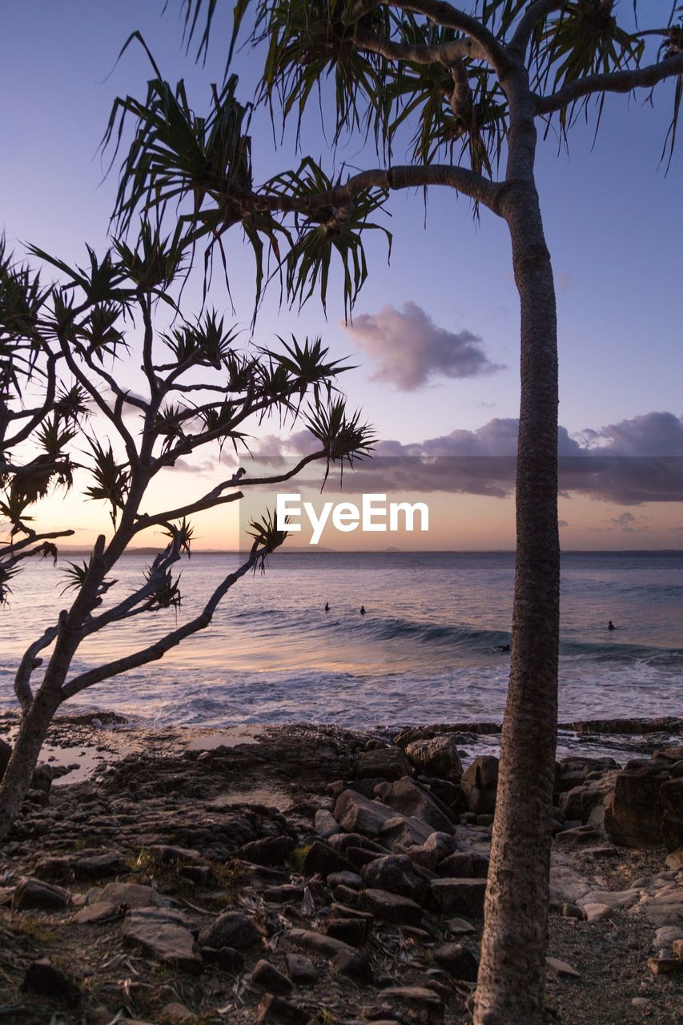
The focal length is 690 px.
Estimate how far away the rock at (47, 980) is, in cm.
315.8
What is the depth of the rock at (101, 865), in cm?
519.5
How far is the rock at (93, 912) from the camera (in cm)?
423.2
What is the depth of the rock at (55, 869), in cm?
517.6
